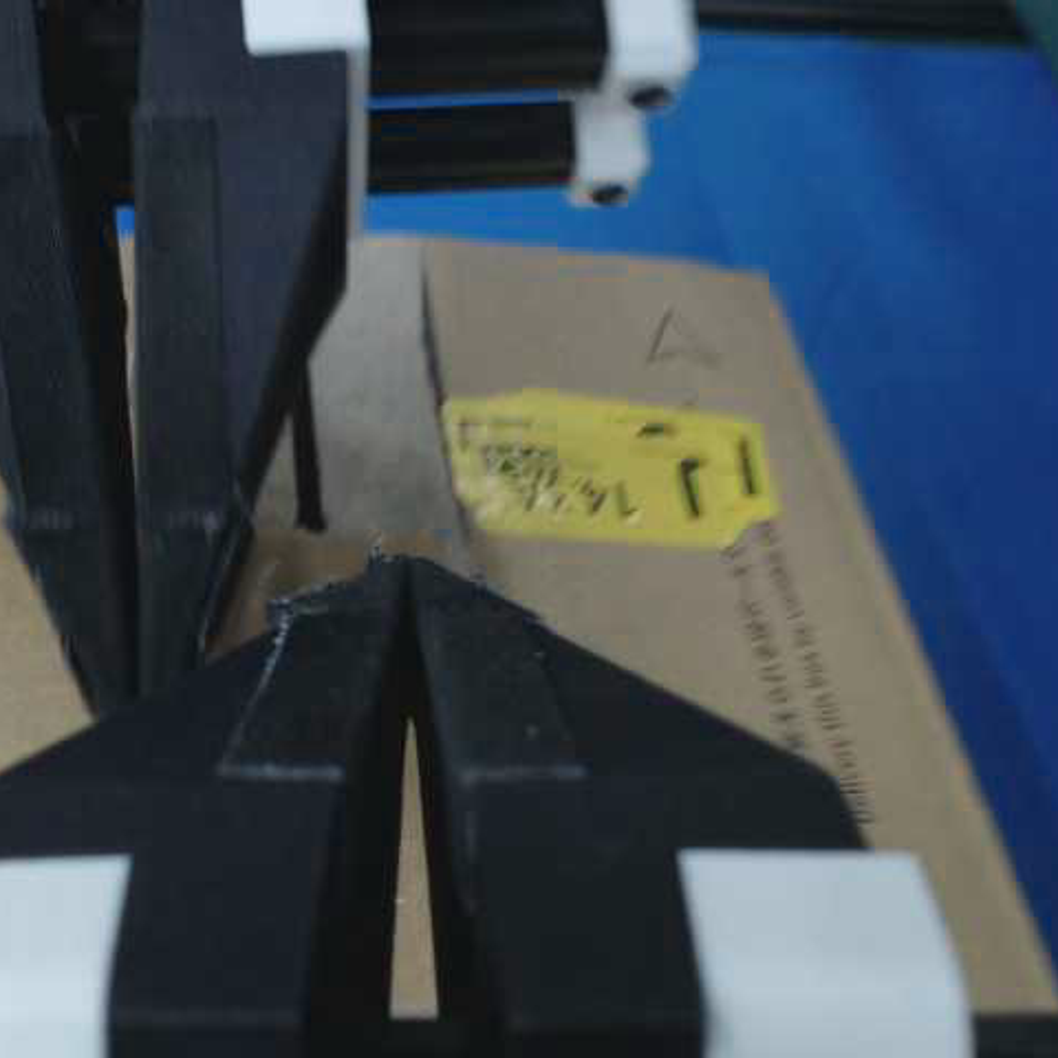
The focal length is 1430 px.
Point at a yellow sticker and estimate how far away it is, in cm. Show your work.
Pixel: (552, 463)
Opposite edges: (451, 457), (772, 480)
Size in pixels = sqrt((772 - 451)**2 + (480 - 457)**2) = 322 px
Physical size ~ 6.1 cm
Distance = focal length * physical size / size in pixels = 1430 * 6.1 / 322 = 27.1 cm
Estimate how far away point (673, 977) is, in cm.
7.9
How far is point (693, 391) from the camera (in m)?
0.276
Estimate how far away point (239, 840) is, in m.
0.089
